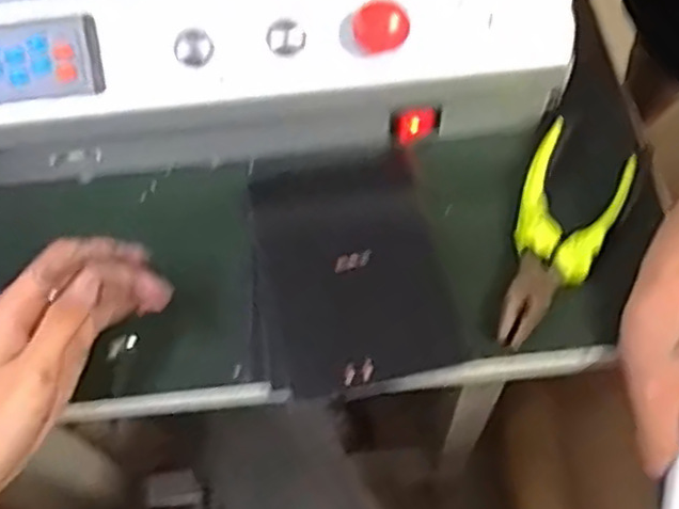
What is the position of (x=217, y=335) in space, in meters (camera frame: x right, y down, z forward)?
(-0.070, 0.046, 0.422)

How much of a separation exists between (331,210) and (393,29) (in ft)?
0.466

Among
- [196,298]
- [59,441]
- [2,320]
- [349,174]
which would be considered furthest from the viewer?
[59,441]

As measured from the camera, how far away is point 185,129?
42.8 centimetres

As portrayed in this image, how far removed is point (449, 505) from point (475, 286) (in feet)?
2.403

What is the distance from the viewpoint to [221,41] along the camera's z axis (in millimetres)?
394

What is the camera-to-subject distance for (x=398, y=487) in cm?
108.1

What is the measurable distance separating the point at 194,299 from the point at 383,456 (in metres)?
0.703

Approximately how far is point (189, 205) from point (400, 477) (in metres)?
0.723

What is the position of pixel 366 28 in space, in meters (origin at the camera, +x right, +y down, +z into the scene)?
(0.014, -0.118, 0.387)

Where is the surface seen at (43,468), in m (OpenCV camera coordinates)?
(-0.339, 0.245, 0.843)

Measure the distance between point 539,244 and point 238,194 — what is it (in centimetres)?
19.1

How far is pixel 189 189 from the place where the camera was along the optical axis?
1.544 feet

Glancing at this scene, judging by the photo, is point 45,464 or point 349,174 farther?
point 45,464

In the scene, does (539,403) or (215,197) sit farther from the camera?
(539,403)

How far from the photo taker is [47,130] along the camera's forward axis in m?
0.412

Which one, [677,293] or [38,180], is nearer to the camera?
[677,293]

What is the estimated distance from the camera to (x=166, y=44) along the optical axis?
1.287 feet

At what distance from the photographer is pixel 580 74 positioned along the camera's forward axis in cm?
44.6

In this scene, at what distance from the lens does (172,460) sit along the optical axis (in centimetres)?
107.1

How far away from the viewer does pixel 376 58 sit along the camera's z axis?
0.395 m

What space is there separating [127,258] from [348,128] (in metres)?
0.158

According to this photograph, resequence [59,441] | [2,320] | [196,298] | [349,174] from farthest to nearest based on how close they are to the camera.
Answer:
1. [59,441]
2. [349,174]
3. [196,298]
4. [2,320]
